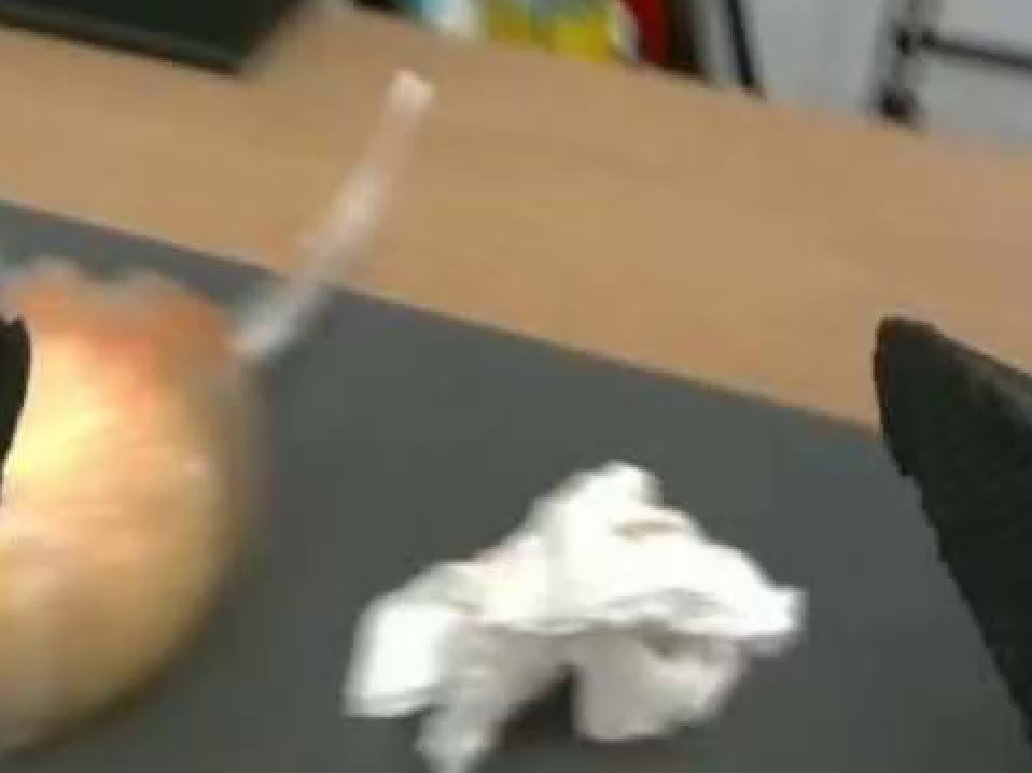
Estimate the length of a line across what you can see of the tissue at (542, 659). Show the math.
Actual span ~ 7.6 cm
Opposite edges: (417, 738), (727, 543)
Apparent span = sqrt((727 - 417)**2 + (738 - 543)**2) = 366 px
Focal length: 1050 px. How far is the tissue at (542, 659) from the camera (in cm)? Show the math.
Depth = focal length * actual span / apparent span = 1050 * 7.6 / 366 = 21.8 cm
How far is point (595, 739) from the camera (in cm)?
24.2
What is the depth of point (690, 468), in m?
0.314
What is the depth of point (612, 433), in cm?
32.2
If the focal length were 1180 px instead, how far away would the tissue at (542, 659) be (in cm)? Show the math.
Depth = focal length * actual span / apparent span = 1180 * 7.6 / 366 = 24.5 cm
